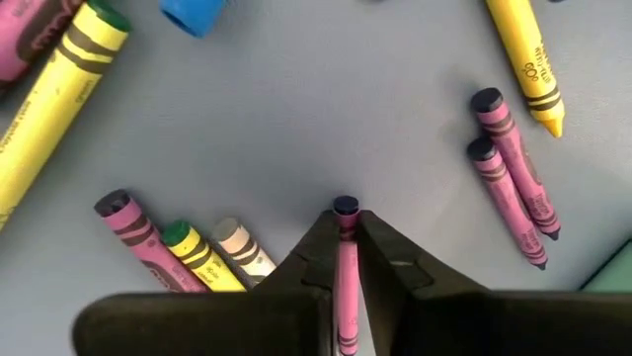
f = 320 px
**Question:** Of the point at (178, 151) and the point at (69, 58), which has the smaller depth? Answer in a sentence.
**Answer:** Depth-wise, of the point at (178, 151) and the point at (69, 58), the nearer is the point at (69, 58).

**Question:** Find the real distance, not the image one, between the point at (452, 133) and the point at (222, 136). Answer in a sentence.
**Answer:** Between the point at (452, 133) and the point at (222, 136), the distance is 7.3 centimetres.

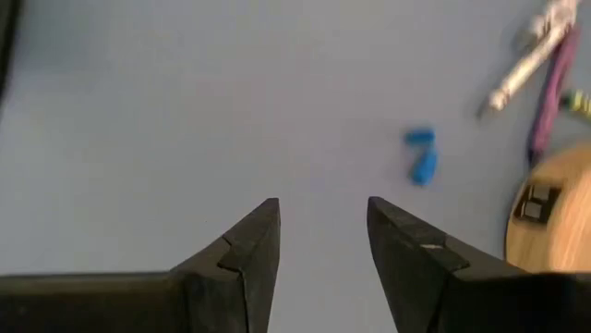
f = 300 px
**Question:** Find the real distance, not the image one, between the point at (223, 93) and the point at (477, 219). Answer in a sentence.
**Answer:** Between the point at (223, 93) and the point at (477, 219), the distance is 18.0 centimetres.

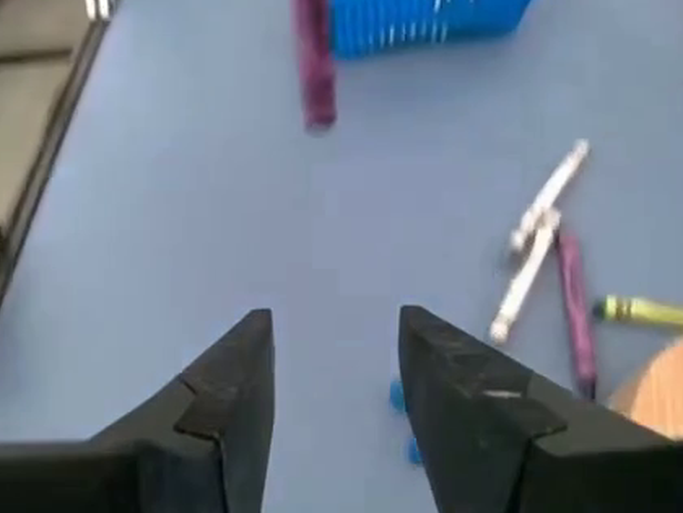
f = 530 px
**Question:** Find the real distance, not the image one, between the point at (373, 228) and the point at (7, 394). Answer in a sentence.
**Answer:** Between the point at (373, 228) and the point at (7, 394), the distance is 22.4 centimetres.

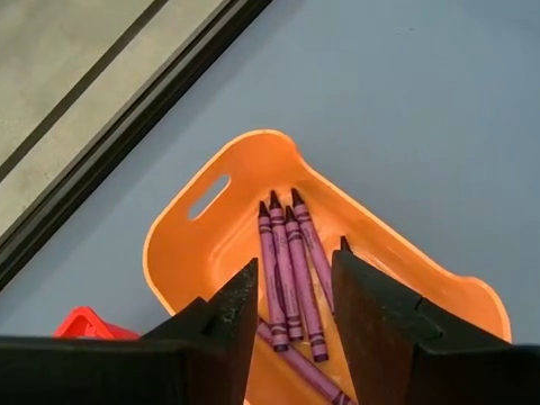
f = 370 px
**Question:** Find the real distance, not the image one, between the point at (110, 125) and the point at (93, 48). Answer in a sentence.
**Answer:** Between the point at (110, 125) and the point at (93, 48), the distance is 158.4 centimetres.

